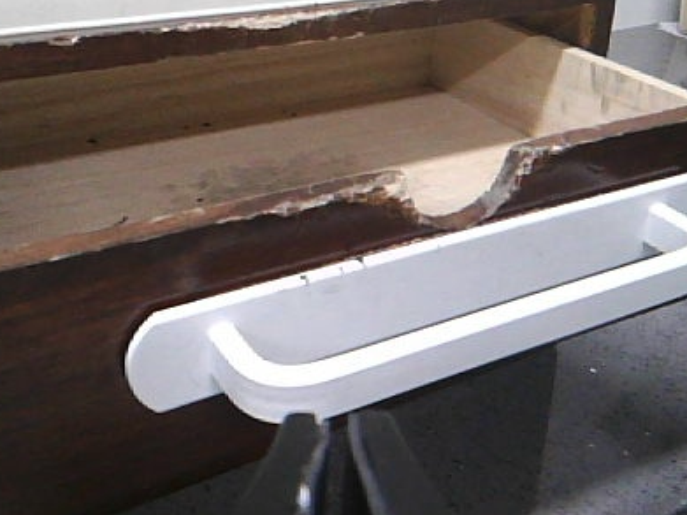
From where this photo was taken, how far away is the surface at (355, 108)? Roughly 18.7 inches from the viewpoint.
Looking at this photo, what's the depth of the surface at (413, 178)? Roughly 15.7 inches from the viewpoint.
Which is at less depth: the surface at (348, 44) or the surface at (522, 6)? Pretty sure it's the surface at (522, 6).
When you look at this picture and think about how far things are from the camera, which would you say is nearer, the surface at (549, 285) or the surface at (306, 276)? The nearer one is the surface at (306, 276).
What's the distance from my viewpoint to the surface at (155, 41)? Maybe 11.9 inches.
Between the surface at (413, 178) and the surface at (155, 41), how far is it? 5.7 inches or so.
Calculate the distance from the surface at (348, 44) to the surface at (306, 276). Roughly 10.8 inches in a straight line.
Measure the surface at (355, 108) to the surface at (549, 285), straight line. Just about 8.9 inches.
